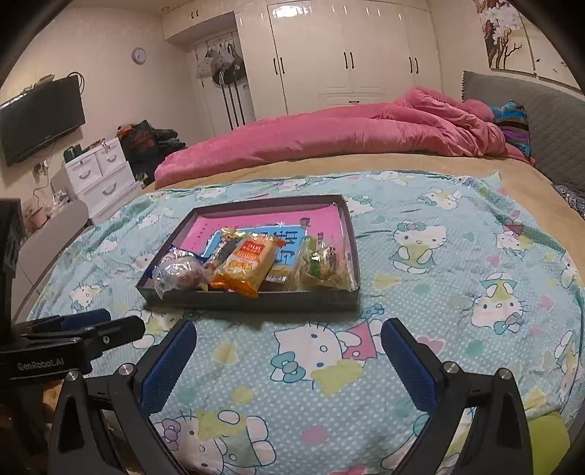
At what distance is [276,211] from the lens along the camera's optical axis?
16.71 inches

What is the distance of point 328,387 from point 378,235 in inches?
9.41

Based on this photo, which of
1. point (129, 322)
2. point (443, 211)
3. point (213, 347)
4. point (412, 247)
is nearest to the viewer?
point (129, 322)

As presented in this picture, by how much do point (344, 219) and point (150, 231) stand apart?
431 millimetres

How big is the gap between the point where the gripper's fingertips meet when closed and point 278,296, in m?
0.110

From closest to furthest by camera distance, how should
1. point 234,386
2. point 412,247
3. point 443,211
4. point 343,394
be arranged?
point 343,394 → point 234,386 → point 412,247 → point 443,211

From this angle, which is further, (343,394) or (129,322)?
(343,394)

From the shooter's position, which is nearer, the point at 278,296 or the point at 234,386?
the point at 234,386

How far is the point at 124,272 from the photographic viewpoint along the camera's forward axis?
36.7 cm

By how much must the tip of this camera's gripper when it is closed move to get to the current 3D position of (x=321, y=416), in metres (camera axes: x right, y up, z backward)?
(0.026, -0.102, -0.026)

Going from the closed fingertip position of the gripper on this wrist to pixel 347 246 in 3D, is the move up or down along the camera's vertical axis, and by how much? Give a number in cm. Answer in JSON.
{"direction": "up", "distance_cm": 4.9}

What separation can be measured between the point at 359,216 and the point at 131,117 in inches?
95.22

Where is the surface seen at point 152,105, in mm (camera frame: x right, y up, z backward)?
(-1557, 1702, -1746)

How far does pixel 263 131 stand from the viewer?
29.86 inches

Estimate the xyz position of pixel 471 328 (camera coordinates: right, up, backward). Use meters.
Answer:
(0.201, -0.081, -0.179)

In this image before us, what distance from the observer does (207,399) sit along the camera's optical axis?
0.591 feet

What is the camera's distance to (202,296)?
0.253 meters

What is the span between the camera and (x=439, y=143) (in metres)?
0.632

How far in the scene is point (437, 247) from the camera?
0.284 metres

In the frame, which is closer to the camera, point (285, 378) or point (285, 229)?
point (285, 378)

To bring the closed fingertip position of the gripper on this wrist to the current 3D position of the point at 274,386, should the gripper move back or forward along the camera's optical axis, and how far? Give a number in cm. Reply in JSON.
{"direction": "forward", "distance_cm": 5.8}

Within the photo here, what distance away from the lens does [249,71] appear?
1941mm

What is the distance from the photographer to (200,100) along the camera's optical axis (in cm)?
265.6

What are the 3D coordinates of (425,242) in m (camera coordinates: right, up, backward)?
(0.207, 0.020, -0.298)

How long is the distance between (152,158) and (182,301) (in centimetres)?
197.0

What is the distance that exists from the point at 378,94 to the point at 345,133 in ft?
7.161

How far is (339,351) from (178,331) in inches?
6.38
